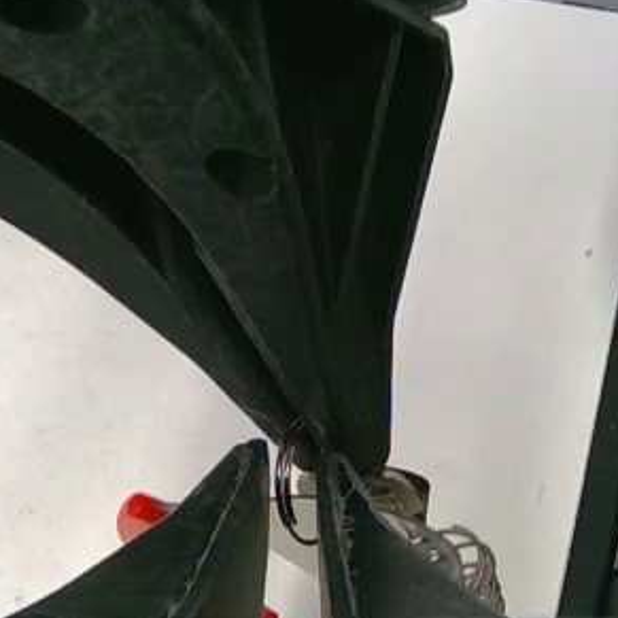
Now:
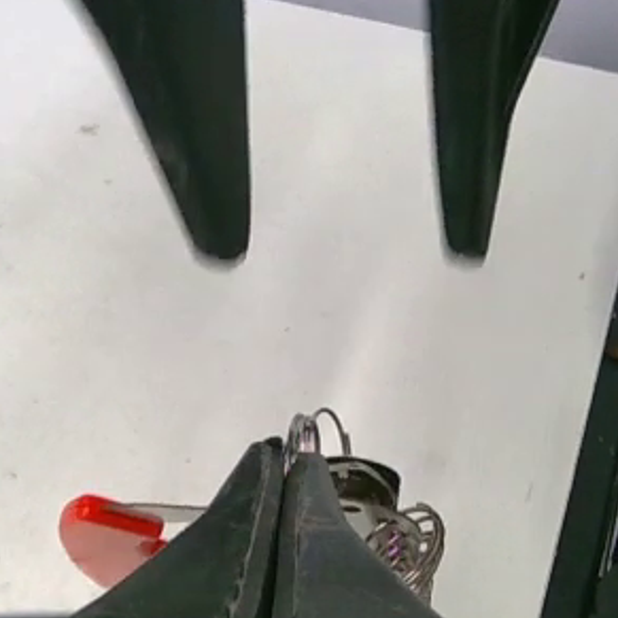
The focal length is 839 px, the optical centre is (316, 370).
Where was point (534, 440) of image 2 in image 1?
[544, 438]
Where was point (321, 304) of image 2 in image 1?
hidden
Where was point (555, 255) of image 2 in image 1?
[560, 231]
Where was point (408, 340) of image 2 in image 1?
[412, 338]
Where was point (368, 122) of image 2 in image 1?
hidden
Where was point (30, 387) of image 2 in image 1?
[38, 416]
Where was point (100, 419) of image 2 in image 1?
[110, 446]
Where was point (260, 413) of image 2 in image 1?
hidden
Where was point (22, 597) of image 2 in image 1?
out of view
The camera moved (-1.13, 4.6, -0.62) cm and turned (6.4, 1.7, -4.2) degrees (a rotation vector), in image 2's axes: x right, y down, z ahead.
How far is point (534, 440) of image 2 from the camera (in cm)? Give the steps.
Same point in image 1: (544, 438)
Lens distortion: small
With the camera's turn undone = (544, 438) rotated by (-6.4, -1.7, 4.2) degrees = (512, 549)
Shift in y = 549 - 440 = 109 px
Pixels from centre = 549 - 370 = 179 px
Depth = (focal length * move down - pixels from centre * move ahead) / shift = (839 * 4.6 - 179 * (-0.62)) / 109 = (3859.4 - (-110.98)) / 109 = 3970.38 / 109 = 36.4 cm
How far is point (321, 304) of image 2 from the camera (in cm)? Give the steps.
Same point in image 1: hidden, so can't triangulate
Depth: about 41.5 cm
